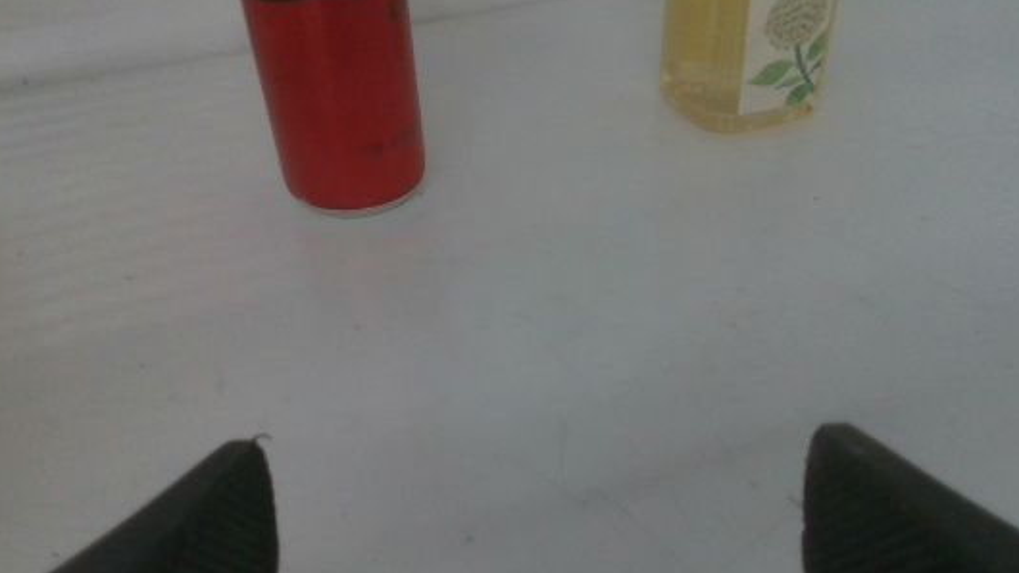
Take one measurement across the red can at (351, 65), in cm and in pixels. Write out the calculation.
Physical span ≈ 5.3 cm
Endpoints: (259, 76), (412, 58)
Span in the image = √((412 - 259)² + (76 - 58)²) = 154 px
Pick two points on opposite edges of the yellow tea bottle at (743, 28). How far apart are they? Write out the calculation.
Physical span ≈ 6.7 cm
Endpoints: (666, 24), (829, 33)
Span in the image = √((829 - 666)² + (33 - 24)²) = 163 px
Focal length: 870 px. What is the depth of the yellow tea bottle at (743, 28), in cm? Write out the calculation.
Depth = focal length · physical span / span in the image = 870 · 6.7 / 163 = 35.8 cm
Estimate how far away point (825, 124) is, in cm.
39.6
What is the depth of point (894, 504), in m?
0.09
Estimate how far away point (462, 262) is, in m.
0.32
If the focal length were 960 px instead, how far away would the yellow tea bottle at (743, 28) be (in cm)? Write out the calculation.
Depth = focal length · physical span / span in the image = 960 · 6.7 / 163 = 39.5 cm
